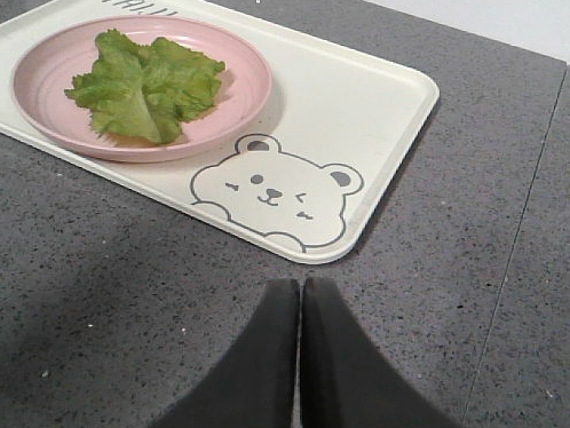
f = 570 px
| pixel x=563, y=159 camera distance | 48.0 cm. |
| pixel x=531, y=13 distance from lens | 59.6 cm. |
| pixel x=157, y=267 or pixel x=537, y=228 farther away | Pixel x=537, y=228. |
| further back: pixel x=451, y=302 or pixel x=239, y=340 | Pixel x=451, y=302. |
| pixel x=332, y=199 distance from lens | 41.2 cm. |
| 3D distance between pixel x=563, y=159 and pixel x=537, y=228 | 10.2 cm. |
